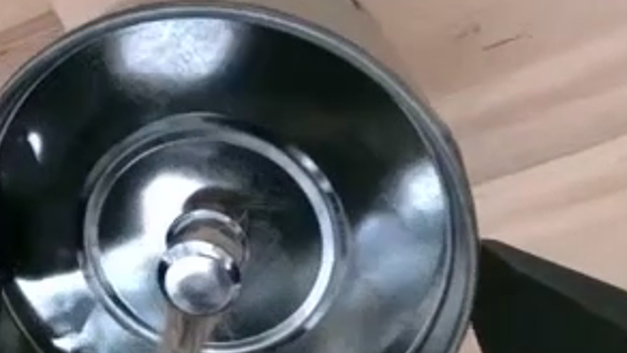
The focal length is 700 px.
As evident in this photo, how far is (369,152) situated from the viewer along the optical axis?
95 mm

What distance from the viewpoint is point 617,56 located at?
0.593 feet

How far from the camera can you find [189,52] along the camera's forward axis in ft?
0.293

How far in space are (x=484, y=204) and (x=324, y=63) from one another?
0.114 meters

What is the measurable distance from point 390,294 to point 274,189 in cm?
2.3

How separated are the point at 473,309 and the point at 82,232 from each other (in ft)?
0.192

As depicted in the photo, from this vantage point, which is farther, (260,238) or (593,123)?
(593,123)

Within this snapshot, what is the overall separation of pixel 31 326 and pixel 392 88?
0.219 feet

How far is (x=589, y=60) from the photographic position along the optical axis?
18.1 cm

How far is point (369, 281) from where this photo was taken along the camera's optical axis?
102mm

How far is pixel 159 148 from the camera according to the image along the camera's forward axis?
9.3cm

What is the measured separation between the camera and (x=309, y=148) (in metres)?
0.094

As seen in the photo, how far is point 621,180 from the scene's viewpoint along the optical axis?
192 mm

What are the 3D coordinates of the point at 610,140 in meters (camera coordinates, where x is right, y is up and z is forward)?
(0.072, 0.009, 0.188)

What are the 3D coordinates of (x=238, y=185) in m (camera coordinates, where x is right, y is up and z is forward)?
(-0.011, -0.001, 0.095)

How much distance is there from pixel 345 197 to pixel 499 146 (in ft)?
0.330

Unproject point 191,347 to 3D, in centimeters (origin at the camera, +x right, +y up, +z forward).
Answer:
(-1.8, -2.5, 10.2)

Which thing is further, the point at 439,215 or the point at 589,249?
the point at 589,249

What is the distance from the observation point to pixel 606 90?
184 mm

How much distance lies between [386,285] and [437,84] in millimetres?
90

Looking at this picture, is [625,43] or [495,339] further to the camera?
[625,43]
